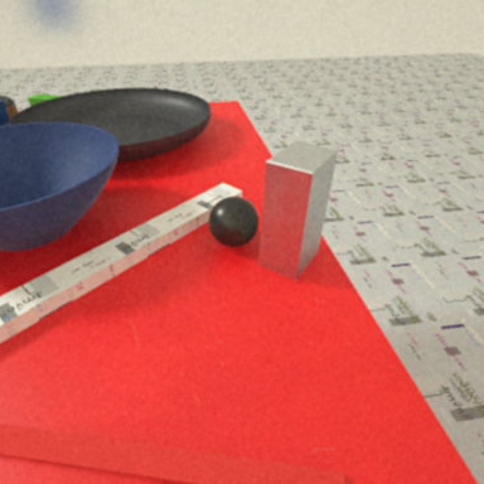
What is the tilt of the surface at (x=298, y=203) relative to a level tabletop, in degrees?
approx. 90°
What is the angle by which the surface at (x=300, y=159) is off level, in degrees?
approx. 0°
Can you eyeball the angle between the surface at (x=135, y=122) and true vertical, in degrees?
approx. 90°
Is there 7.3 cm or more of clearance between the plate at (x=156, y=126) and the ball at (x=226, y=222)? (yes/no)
yes
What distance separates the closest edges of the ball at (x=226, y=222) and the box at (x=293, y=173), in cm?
approx. 1.2 cm
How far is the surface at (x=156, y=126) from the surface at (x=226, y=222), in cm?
approx. 31.3 cm
